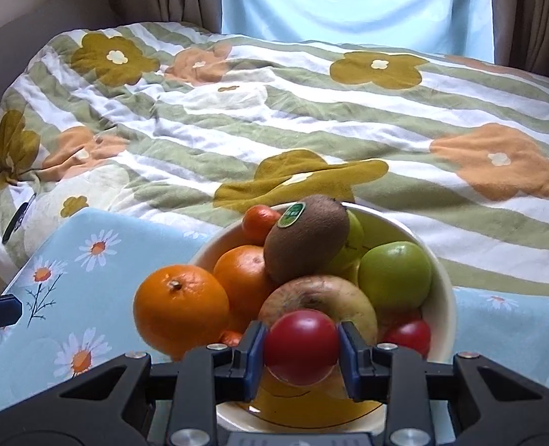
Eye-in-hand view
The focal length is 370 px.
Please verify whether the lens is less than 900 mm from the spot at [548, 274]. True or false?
True.
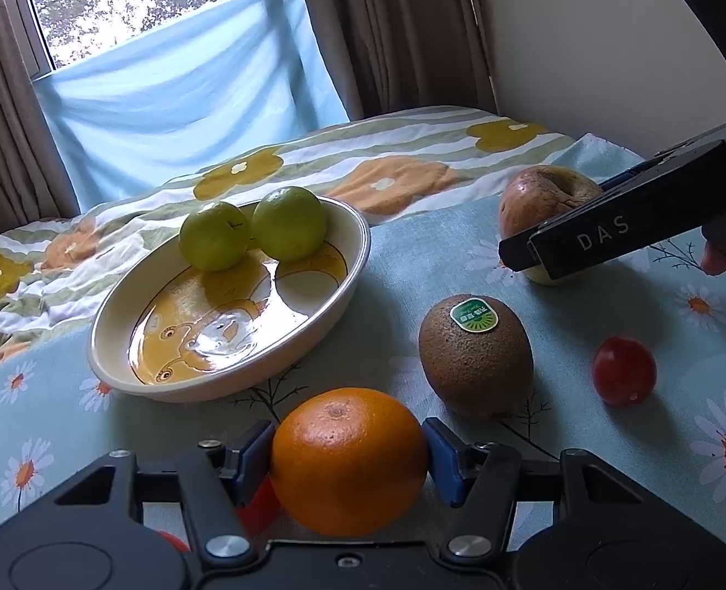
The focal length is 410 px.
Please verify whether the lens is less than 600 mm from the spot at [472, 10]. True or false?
False.
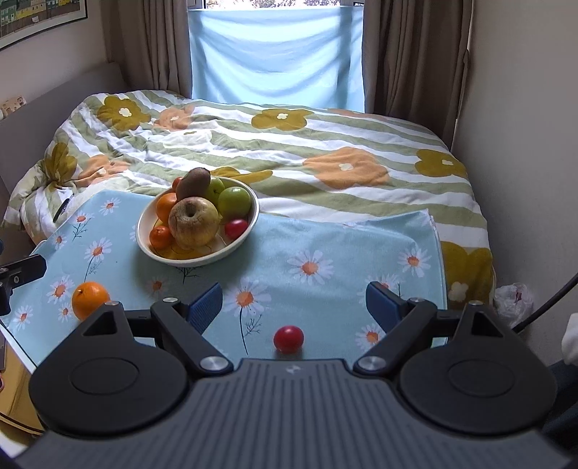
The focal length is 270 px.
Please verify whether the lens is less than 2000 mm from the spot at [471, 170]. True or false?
True.
